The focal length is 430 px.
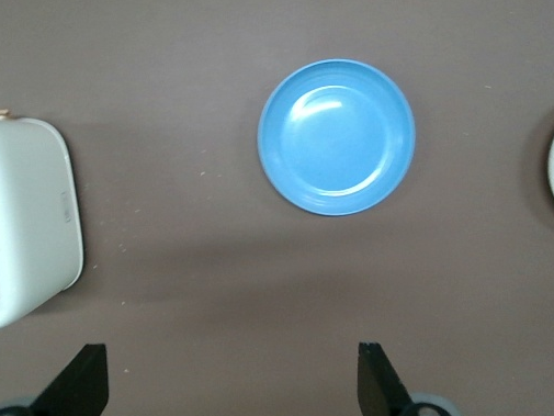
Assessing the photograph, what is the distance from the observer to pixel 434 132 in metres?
0.57

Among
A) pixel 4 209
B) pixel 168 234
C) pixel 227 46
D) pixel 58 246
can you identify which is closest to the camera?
pixel 4 209

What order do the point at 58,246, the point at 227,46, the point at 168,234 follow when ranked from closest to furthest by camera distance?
1. the point at 58,246
2. the point at 227,46
3. the point at 168,234

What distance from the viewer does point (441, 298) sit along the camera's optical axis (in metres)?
0.61

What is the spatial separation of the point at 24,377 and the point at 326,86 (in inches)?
23.22

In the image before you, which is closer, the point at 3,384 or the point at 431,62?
the point at 431,62

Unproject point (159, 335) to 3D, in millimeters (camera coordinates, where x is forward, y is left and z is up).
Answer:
(602, 167, -180)

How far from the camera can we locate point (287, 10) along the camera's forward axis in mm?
540

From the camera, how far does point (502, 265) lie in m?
0.60

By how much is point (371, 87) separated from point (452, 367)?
411 millimetres

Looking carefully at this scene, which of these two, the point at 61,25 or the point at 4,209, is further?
the point at 61,25

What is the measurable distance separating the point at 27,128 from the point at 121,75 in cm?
13.4

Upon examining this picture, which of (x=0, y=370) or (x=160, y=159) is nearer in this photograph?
(x=160, y=159)

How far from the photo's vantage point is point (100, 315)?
595 millimetres

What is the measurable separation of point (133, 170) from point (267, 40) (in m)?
0.25

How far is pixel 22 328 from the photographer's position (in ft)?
1.95

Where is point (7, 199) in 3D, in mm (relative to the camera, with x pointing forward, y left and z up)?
(420, 275, 9)

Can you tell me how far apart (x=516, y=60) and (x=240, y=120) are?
370mm

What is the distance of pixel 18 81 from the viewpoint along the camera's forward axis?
0.54 meters

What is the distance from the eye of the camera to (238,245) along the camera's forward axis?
58.6 cm

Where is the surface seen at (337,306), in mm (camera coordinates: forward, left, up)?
(603, -84, -138)

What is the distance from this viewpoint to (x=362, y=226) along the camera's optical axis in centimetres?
58.7

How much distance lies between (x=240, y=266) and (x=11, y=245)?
0.28m
